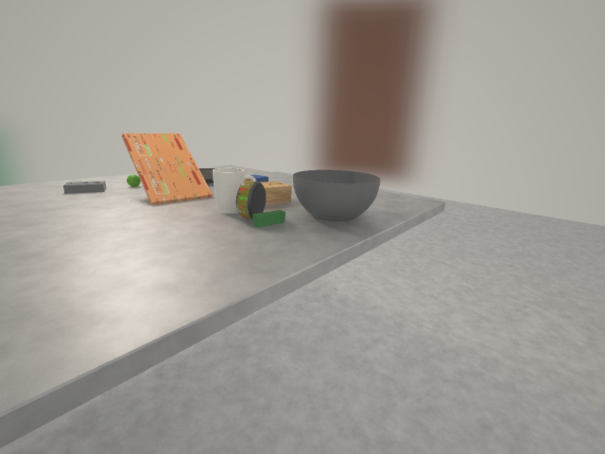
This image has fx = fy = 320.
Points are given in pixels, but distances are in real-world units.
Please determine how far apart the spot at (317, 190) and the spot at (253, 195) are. Around 14cm
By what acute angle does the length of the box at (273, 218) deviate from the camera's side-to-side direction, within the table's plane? Around 38 degrees
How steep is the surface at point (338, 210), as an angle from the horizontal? Around 56 degrees
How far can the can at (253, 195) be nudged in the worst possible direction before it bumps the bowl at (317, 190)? Around 7cm
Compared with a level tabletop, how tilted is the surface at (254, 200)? Around 90 degrees
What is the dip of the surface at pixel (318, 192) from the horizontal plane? Around 82 degrees
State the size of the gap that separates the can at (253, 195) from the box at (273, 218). Around 2cm
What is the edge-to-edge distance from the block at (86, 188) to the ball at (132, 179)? Around 6cm
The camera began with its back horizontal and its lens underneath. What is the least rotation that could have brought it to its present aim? Around 72 degrees
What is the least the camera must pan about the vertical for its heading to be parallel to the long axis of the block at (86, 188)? Around 65 degrees
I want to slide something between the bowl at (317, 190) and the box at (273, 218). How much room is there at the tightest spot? Around 5cm
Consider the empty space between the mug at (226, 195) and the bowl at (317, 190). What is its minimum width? Around 9cm
